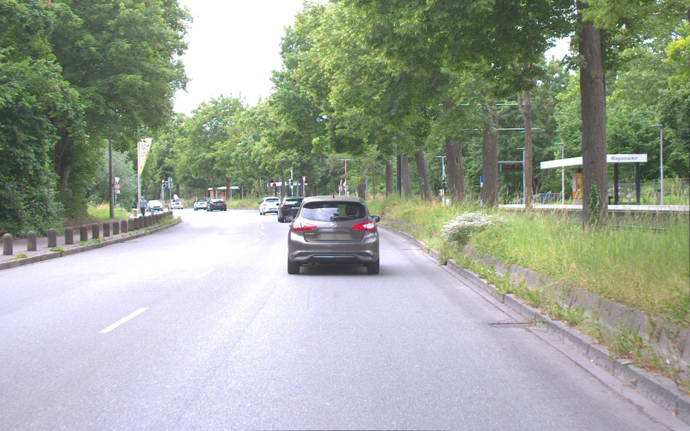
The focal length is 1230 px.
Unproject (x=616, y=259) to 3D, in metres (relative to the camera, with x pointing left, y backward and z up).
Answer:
(-3.22, -14.47, -0.57)

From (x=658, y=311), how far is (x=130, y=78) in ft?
145

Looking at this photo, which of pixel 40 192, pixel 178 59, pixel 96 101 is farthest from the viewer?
pixel 178 59

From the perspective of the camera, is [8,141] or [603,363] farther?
[8,141]

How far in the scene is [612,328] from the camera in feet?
37.8

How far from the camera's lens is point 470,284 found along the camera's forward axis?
2159 cm

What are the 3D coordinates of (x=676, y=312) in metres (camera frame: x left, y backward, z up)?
(-2.83, -10.43, -0.85)

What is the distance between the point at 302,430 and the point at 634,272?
602 cm

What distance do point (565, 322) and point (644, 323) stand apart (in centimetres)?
208

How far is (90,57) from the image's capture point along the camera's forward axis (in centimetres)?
5382

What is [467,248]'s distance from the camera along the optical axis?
91.5 ft

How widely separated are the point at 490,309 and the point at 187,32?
1707 inches

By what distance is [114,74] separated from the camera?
183 feet

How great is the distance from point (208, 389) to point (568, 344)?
458 cm

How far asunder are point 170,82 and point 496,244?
32.5m

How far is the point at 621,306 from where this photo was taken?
41.8ft

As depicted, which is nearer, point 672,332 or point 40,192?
point 672,332

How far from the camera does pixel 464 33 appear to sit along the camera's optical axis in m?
23.9

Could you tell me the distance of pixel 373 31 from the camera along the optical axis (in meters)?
21.9

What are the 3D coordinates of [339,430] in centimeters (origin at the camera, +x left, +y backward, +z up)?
(2, -810, -143)

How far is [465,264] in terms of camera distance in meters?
24.8

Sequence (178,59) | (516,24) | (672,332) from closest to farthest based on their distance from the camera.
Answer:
(672,332) → (516,24) → (178,59)

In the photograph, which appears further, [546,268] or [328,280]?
[328,280]
